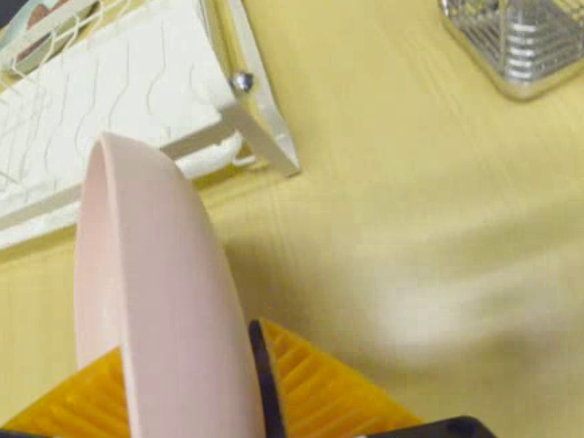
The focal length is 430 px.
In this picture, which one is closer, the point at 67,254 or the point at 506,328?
the point at 506,328

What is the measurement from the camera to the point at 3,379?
0.279 meters

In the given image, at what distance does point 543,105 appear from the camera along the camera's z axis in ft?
0.705

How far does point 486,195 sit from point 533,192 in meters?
0.027

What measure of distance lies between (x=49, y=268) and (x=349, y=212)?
0.237 metres

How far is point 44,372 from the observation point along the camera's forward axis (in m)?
0.269

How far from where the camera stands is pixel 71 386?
99mm

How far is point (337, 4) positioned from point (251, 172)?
0.555 ft

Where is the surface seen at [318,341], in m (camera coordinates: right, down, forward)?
(0.016, 0.073, 0.215)

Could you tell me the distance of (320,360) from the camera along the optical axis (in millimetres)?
121

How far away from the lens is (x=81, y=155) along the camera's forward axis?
330mm

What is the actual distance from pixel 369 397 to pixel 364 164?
0.546ft

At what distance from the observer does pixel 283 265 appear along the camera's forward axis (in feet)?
0.778

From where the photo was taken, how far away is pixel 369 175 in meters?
0.239

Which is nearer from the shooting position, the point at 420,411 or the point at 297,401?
the point at 297,401

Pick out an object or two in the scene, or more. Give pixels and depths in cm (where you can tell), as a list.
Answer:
- patterned dish (42, 11)
- wooden table (485, 229): 20.5 cm
- white wire dish rack (69, 108)
- metal wire basket (516, 0)
- pink plate (163, 323)

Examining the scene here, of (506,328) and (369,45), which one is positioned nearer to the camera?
(506,328)

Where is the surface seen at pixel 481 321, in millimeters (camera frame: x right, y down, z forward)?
(93, 59, 189)
